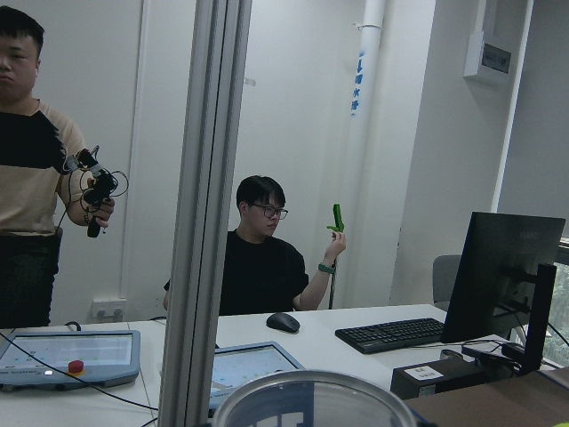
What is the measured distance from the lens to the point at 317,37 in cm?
264.7

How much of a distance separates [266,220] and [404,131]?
3.729 feet

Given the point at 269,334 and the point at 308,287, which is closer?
the point at 269,334

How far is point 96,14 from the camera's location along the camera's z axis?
7.072ft

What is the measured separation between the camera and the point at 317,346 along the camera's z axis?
1171 millimetres

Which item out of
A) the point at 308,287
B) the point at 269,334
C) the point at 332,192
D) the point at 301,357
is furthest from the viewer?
the point at 332,192

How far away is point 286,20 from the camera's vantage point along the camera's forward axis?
2554 millimetres

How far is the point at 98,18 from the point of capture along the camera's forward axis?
216.1 cm

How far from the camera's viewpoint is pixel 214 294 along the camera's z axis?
1.745ft

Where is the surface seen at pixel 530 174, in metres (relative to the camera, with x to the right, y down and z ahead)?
(1.498, -0.246, 2.509)

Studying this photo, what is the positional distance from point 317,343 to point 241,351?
262mm

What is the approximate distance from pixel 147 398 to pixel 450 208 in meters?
2.147

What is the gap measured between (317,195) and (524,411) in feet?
6.997

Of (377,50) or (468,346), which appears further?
(377,50)

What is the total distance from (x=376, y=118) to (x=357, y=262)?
2.990 feet

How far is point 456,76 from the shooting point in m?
2.392

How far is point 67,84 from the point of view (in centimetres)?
215.2

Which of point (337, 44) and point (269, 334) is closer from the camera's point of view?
point (269, 334)

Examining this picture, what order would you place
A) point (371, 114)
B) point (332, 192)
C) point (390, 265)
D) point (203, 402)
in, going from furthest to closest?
point (332, 192) > point (371, 114) > point (390, 265) > point (203, 402)

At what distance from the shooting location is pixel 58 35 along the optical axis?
6.903 ft

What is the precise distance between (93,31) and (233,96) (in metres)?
2.066

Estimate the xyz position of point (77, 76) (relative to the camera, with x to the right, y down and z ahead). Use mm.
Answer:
(-1087, -727, 2165)

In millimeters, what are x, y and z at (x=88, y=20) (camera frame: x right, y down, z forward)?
(-1023, -1014, 2145)
